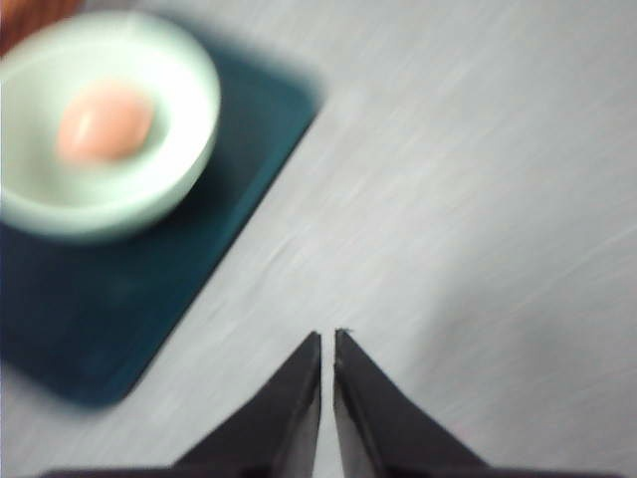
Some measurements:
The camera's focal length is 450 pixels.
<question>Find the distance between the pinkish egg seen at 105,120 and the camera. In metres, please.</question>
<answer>The depth is 0.294 m.</answer>
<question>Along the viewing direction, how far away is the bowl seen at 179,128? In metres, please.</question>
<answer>0.302 m from the camera.</answer>
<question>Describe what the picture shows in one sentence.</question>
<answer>A blurry view from above a grey surface shows a dark tray holding a pale bowl with a pinkish-tan, egg-like object in it, with dark gripper fingers at the bottom edge.</answer>
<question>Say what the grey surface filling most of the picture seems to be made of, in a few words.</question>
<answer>Possibly concrete or stone</answer>
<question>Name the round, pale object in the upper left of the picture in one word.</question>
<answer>Bowl</answer>
